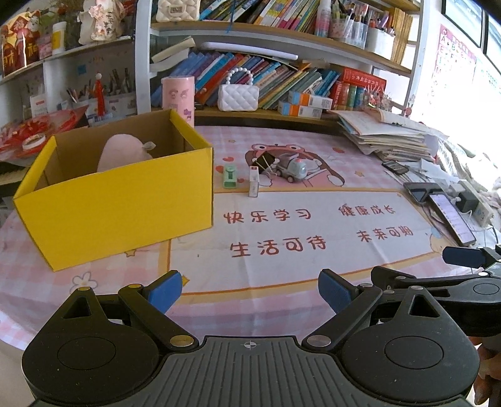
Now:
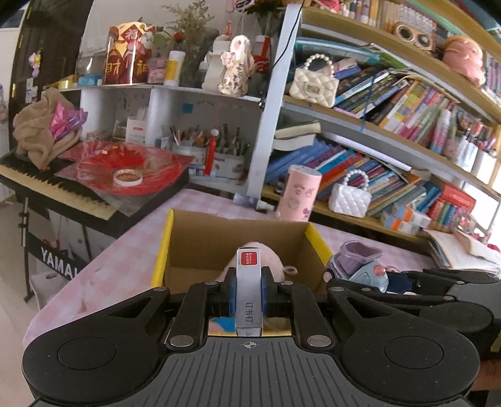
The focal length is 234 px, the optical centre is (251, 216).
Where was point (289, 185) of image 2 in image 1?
[164, 93]
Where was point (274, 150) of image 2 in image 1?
[156, 74]
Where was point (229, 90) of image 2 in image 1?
[102, 36]
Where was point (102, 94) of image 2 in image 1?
[6, 88]
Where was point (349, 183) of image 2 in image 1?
[234, 82]
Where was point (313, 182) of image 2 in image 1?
[185, 84]
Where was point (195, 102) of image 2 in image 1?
[86, 62]
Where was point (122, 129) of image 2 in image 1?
[29, 110]
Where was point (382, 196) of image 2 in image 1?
[273, 88]
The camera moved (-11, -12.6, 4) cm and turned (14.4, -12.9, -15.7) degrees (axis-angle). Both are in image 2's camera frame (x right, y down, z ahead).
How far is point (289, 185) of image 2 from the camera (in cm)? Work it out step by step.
Same point in image 1: (164, 93)
Lens distortion: too large to triangulate
Depth by eye ≈ 54.6 cm
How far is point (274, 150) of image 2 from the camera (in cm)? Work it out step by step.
Same point in image 1: (156, 74)
Lens distortion: too large to triangulate
Depth by eye ≈ 72.0 cm
